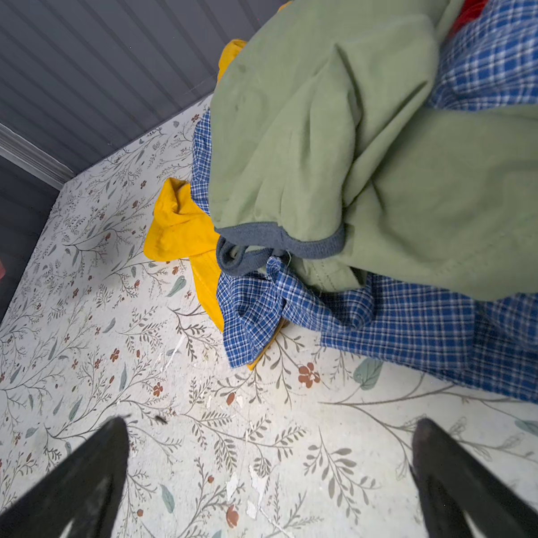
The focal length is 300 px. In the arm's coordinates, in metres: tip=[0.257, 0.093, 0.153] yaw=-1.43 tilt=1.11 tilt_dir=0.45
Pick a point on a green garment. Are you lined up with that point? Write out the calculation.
Green garment: pixel (491, 204)
Going straight down, the gripper lands at: (381, 448)
Offset right in the picture ≈ 0.084 m
Offset up in the picture ≈ 0.076 m
Picture right, in the arm's axes = (cos(yaw), sin(yaw)) = (cos(-1.43), sin(-1.43)) = (0.140, -0.990)
Picture up, in the arm's axes = (-sin(yaw), cos(yaw)) = (0.990, 0.140)
Move = offset right × picture right + offset up × picture up = 0.084 × (0.140, -0.990) + 0.076 × (0.990, 0.140) = (0.087, -0.073) m
New position = tip + move = (0.257, 0.093) + (0.087, -0.073) = (0.344, 0.020) m
Distance to move = √(0.087² + (-0.073)²) = 0.114 m
Lined up (within 0.02 m)? 0.114 ≥ 0.02, so no
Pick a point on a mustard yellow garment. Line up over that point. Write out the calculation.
Mustard yellow garment: pixel (180, 236)
Going straight down, the gripper lands at: (381, 448)
Offset right in the picture ≈ -0.207 m
Offset up in the picture ≈ 0.226 m
Picture right, in the arm's axes = (cos(yaw), sin(yaw)) = (cos(-1.43), sin(-1.43)) = (0.140, -0.990)
Picture up, in the arm's axes = (-sin(yaw), cos(yaw)) = (0.990, 0.140)
Move = offset right × picture right + offset up × picture up = -0.207 × (0.140, -0.990) + 0.226 × (0.990, 0.140) = (0.195, 0.237) m
New position = tip + move = (0.257, 0.093) + (0.195, 0.237) = (0.452, 0.330) m
Distance to move = √(0.195² + 0.237²) = 0.307 m
Lined up to begin with (within 0.02 m)? 0.307 ≥ 0.02, so no
